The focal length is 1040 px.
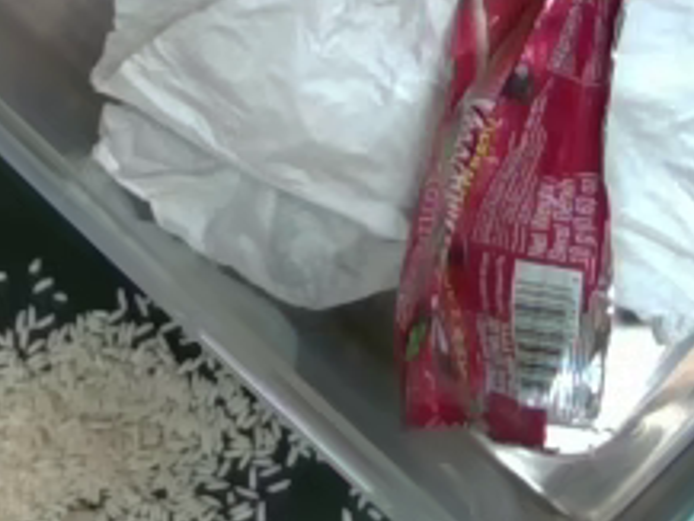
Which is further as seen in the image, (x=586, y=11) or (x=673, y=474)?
(x=673, y=474)

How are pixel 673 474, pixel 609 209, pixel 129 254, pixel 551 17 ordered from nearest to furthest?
pixel 129 254 < pixel 551 17 < pixel 609 209 < pixel 673 474

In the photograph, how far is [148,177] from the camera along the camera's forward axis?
0.227m

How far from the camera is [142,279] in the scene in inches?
7.98

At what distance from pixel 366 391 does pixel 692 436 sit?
9.3cm

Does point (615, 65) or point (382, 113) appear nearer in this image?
point (382, 113)

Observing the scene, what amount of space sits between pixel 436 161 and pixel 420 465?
66mm

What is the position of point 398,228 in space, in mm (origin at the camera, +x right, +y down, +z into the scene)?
(11, -8, 240)

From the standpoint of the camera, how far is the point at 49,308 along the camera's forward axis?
299 mm

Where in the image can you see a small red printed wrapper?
(526, 171)

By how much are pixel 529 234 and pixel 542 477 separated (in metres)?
0.077

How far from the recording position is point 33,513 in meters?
0.297

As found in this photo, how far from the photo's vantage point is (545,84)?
0.234 meters

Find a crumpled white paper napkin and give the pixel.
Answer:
(267,75)

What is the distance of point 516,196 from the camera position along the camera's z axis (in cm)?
24.3

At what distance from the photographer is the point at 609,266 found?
9.82 inches

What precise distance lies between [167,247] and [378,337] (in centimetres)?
7.3

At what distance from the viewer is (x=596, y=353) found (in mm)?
250

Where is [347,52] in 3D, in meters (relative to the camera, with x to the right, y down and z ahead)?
(0.000, -0.048, 0.239)
